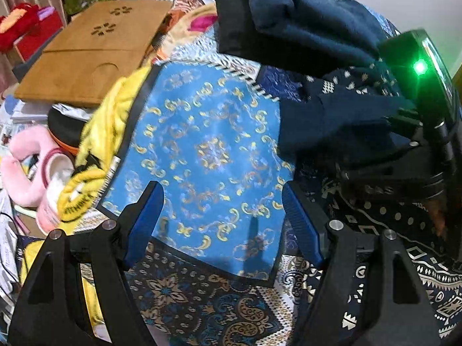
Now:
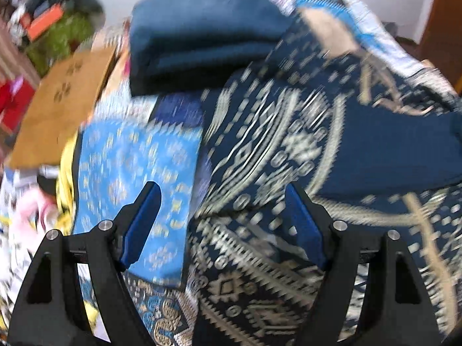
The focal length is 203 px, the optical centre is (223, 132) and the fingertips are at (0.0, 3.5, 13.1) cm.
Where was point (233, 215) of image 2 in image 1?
[345, 202]
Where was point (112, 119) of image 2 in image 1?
[210, 67]
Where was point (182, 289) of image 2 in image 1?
[269, 285]
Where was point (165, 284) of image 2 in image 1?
[251, 278]
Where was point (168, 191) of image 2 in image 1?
[274, 167]
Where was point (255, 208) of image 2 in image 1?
[363, 197]
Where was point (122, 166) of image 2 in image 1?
[225, 121]
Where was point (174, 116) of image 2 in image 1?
[274, 90]
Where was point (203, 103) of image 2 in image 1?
[307, 87]
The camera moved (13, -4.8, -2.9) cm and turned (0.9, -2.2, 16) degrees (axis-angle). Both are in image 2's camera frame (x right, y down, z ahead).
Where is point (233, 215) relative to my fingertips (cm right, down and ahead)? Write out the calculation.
Match in image 1: (345, 202)
Lens distortion: too large to triangulate
Estimated depth ≈ 19.1 cm
Right of the camera ≈ 1.1 cm
Down from the camera ≈ 8.3 cm
Offset = (right, down, depth) - fingertips = (1.1, 8.3, 19.1) - (0.0, 3.5, 13.1) = (1.1, 4.8, 6.0) cm
Between the fingers? no
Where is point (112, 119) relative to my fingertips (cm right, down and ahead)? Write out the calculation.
Match in image 1: (210, 67)
Lens distortion: too large to triangulate
Estimated depth ≈ 25.9 cm
Right of the camera ≈ -15.8 cm
Down from the camera ≈ -1.9 cm
Offset = (right, down, depth) - fingertips = (-15.8, -1.9, 25.9) - (0.0, 3.5, 13.1) = (-15.8, -5.4, 12.8) cm
Between the fingers? no
